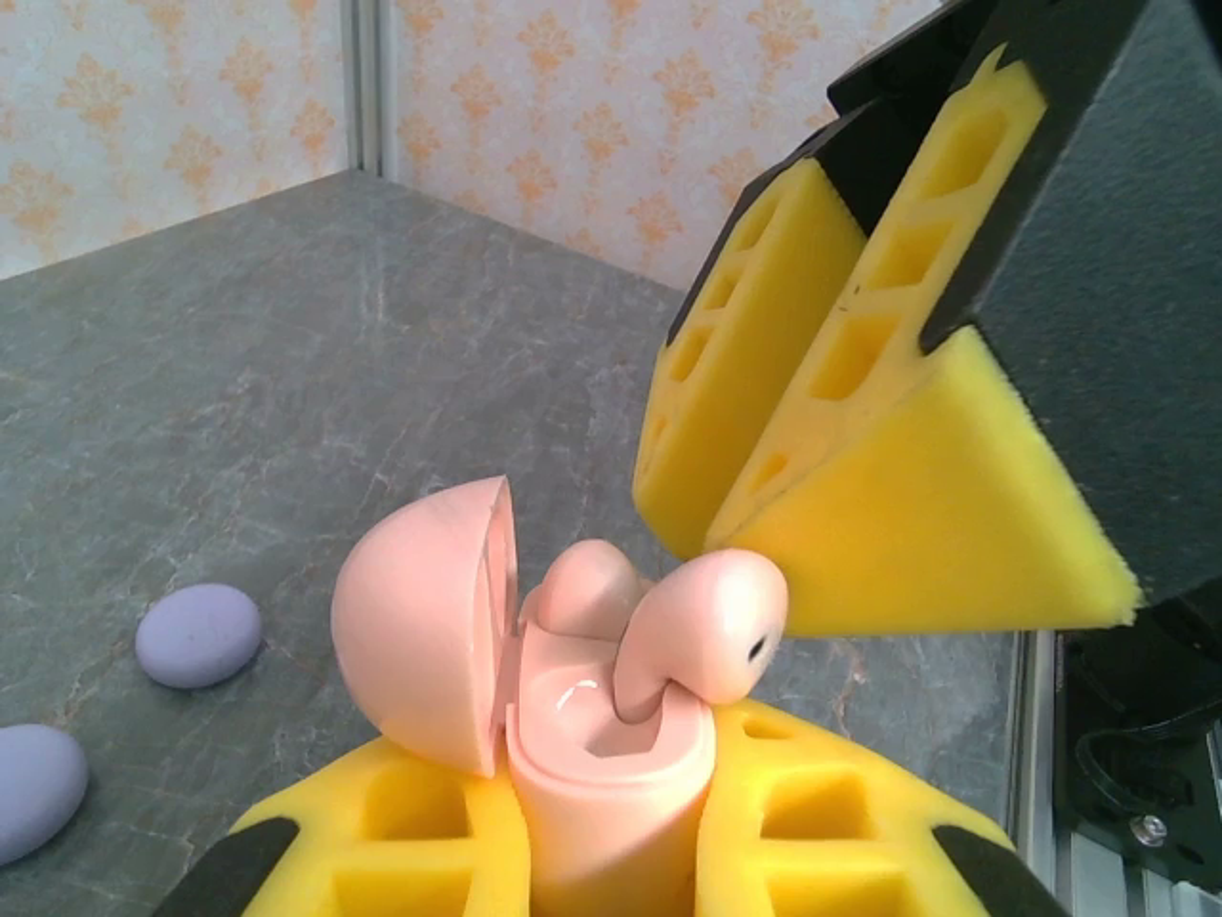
<question>How wide is the pink earbud at pixel (707, 629), for grasping purposes (cm)?</question>
<answer>1.8 cm</answer>
<question>Find the distance between the lid at pixel (426, 591) and the pink earbud at pixel (707, 629).
[A] 2.6 cm
[B] 1.6 cm</question>
<answer>A</answer>
